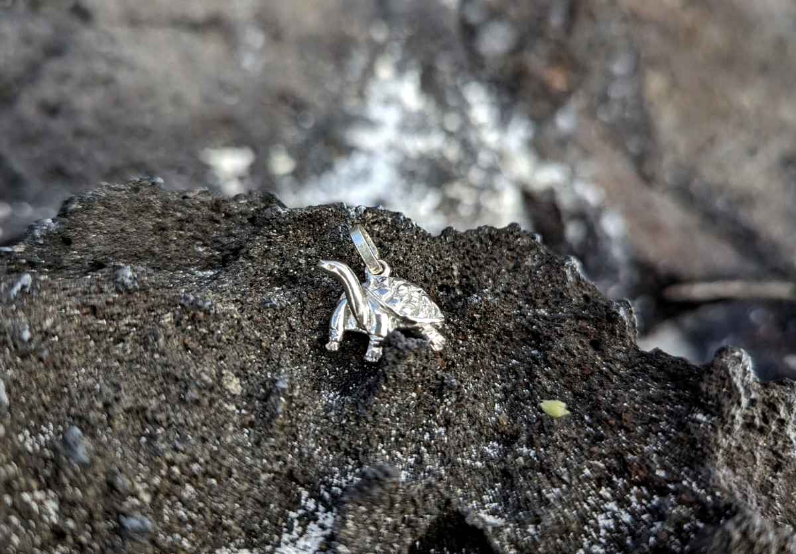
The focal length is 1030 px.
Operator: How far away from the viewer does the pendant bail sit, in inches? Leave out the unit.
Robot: 4.6
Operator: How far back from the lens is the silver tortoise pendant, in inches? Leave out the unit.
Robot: 4.5
